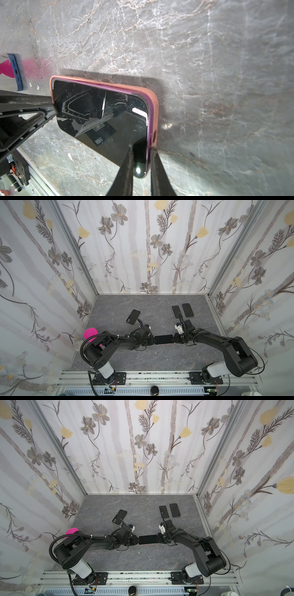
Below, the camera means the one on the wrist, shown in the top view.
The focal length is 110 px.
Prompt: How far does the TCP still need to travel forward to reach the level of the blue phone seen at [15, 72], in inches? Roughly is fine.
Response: The blue phone seen at [15, 72] is 6 in ahead.

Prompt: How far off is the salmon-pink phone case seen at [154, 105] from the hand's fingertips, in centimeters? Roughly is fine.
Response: My estimate: 4 cm.

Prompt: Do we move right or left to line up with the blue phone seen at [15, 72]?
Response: Pretty sure it's left.

